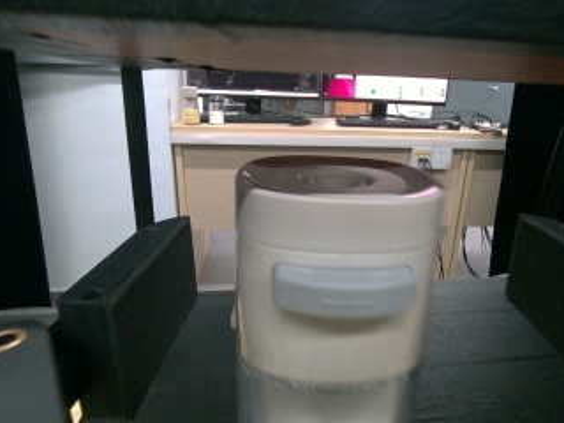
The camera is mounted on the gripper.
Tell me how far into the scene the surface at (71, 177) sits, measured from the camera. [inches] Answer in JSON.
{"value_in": 57.0}

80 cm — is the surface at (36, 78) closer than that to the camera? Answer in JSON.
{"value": false}

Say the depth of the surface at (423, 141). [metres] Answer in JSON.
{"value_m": 1.535}

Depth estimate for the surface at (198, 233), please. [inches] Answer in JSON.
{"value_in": 64.9}

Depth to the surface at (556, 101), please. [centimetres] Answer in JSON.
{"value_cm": 124.7}

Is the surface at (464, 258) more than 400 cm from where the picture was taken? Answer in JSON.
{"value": false}

